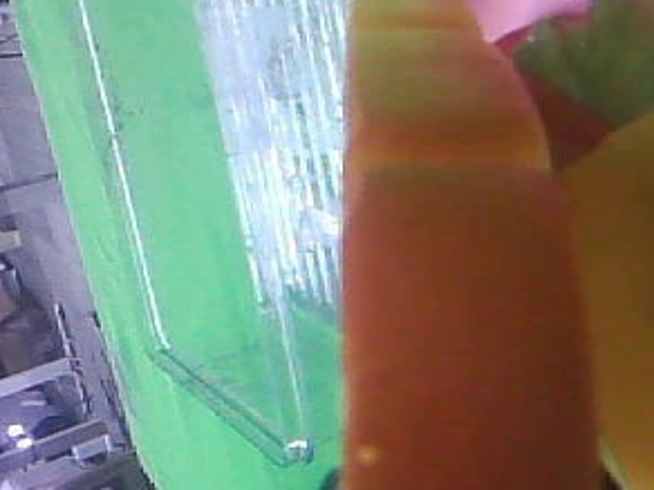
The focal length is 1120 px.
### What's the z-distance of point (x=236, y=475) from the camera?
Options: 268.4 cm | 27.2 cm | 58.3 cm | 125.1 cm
58.3 cm

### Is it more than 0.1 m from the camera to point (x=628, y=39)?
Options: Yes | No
Yes

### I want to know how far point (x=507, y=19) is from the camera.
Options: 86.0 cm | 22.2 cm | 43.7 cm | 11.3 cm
22.2 cm

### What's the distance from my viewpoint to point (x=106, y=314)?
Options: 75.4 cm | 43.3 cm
75.4 cm

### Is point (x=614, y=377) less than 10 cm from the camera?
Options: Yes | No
No

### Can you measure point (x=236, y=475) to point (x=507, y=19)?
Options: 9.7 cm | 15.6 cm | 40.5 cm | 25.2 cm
40.5 cm

